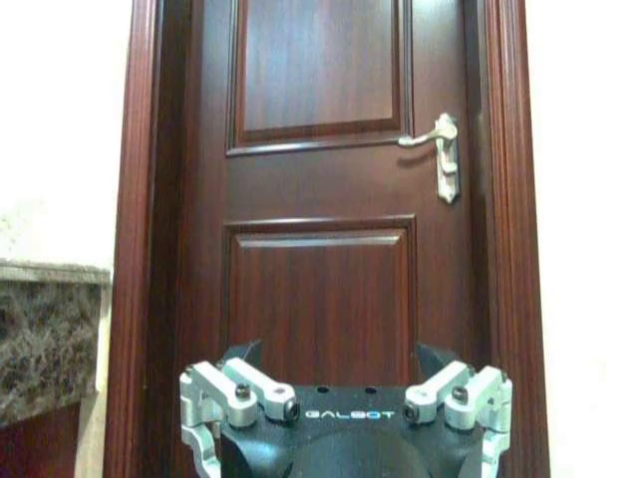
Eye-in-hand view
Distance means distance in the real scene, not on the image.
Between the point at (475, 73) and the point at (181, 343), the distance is 77.6 cm.
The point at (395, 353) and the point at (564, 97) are 47.1 cm apart.
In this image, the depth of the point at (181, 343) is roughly 76.0 cm.
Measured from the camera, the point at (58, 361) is 59.5 cm away.
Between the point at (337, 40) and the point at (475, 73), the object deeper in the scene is the point at (337, 40).
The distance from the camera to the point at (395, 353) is 67.5 cm.
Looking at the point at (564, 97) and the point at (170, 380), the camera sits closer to the point at (564, 97).
